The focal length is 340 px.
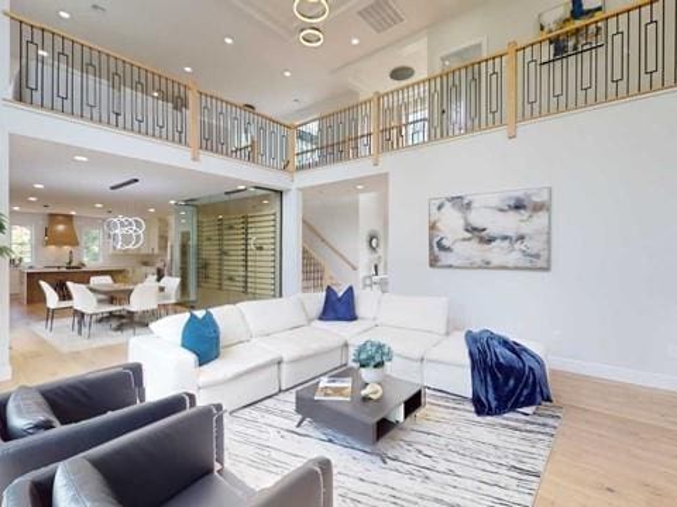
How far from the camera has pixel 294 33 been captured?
6044 mm

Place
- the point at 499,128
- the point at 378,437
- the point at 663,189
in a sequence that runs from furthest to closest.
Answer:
the point at 499,128 → the point at 663,189 → the point at 378,437

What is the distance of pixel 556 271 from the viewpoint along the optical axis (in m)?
4.06

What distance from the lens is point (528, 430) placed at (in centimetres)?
266

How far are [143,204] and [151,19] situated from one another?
4.72 meters

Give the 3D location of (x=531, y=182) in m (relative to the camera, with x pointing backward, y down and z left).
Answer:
(-4.20, -0.87, -2.34)

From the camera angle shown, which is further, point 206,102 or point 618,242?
point 206,102

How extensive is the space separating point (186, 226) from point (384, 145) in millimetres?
5429

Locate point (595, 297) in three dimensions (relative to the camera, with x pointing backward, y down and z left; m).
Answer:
(-3.84, 0.49, -2.85)

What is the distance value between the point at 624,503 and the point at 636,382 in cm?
226

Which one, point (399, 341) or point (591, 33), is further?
point (591, 33)

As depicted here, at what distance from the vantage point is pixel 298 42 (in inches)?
252

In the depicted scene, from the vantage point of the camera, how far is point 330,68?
7.35m

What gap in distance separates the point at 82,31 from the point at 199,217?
4009 millimetres

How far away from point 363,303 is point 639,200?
3.24 meters

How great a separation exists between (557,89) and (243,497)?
6166 millimetres

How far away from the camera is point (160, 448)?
4.38ft

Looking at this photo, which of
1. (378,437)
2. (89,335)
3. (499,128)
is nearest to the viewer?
(378,437)

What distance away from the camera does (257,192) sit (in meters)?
7.19

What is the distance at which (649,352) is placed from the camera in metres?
3.55

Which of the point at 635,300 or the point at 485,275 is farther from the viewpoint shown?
the point at 485,275

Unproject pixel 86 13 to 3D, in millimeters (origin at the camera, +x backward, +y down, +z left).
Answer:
(-5559, -3894, 4081)

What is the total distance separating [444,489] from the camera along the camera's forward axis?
200 cm
